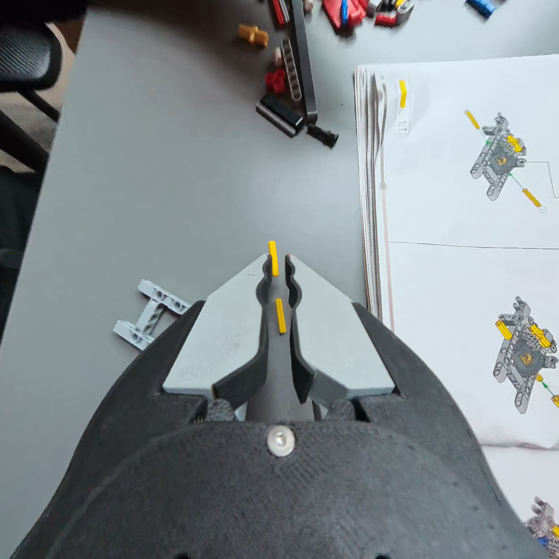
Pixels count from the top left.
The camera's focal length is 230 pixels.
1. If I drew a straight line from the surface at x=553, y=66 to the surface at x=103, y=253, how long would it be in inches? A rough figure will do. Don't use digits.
Fourteen inches.
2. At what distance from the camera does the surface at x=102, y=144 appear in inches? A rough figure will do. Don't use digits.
Seven inches.
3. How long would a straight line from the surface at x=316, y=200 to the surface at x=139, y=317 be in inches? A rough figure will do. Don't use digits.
Six inches.
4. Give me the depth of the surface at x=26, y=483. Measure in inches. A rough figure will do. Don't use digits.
Six inches.
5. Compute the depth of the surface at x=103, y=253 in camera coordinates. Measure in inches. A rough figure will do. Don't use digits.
Seven inches.
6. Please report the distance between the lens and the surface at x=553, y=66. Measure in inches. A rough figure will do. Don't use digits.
Seven inches.
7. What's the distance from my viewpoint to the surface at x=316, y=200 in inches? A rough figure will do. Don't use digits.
Seven inches.
